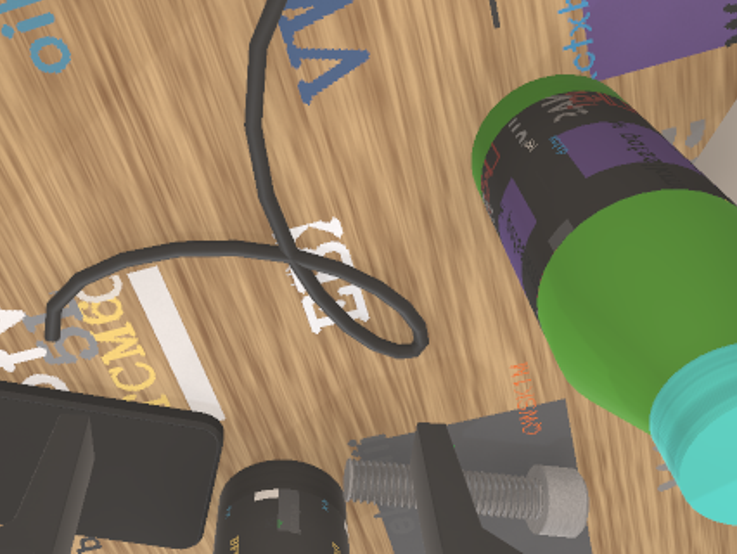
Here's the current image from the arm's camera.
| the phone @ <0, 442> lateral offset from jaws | 10 centimeters left |
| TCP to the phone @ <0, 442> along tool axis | 10 centimeters |
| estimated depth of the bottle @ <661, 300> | 15 centimeters |
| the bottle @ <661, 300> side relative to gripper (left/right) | Right |
